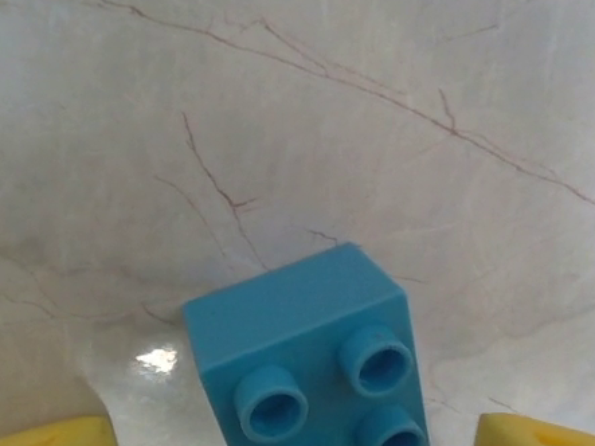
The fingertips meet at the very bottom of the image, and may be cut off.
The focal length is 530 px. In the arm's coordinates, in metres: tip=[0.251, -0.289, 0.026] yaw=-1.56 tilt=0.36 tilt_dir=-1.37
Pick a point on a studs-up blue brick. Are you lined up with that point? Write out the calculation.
Studs-up blue brick: at (305, 347)
Going straight down, the gripper lands at: (292, 441)
Offset right in the image ≈ -0.002 m
Offset up in the image ≈ 0.026 m
Image right, in the arm's axes = (cos(yaw), sin(yaw)) = (cos(-1.56), sin(-1.56)) = (0.011, -1.000)
Image up, in the arm's axes = (-sin(yaw), cos(yaw)) = (1.000, 0.011)
Move = offset right × image right + offset up × image up = -0.002 × (0.011, -1.000) + 0.026 × (1.000, 0.011) = (0.026, 0.002) m
New position = tip + move = (0.251, -0.289) + (0.026, 0.002) = (0.277, -0.287) m
Distance to move = √(0.026² + 0.002²) = 0.026 m
Lined up (within 0.02 m)? 0.026 ≥ 0.02, so no
